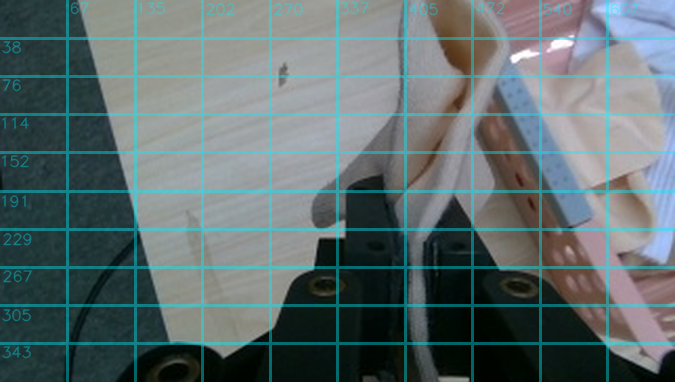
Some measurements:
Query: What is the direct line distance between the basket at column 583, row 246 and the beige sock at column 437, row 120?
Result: 11.7 cm
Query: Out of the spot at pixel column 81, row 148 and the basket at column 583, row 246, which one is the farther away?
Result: the spot at pixel column 81, row 148
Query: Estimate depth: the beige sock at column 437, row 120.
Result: 9.5 cm
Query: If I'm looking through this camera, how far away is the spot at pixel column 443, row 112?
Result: 9.5 cm
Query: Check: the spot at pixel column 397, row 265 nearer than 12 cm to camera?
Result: yes
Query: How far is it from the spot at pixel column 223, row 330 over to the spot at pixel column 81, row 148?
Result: 89.9 cm
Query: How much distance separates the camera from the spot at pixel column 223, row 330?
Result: 25.6 cm
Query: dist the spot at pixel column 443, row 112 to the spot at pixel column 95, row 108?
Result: 108.3 cm
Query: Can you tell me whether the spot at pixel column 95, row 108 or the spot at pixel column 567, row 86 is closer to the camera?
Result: the spot at pixel column 567, row 86
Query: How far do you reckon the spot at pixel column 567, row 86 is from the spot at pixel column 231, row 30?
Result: 21.2 cm
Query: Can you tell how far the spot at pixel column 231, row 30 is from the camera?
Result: 30.2 cm
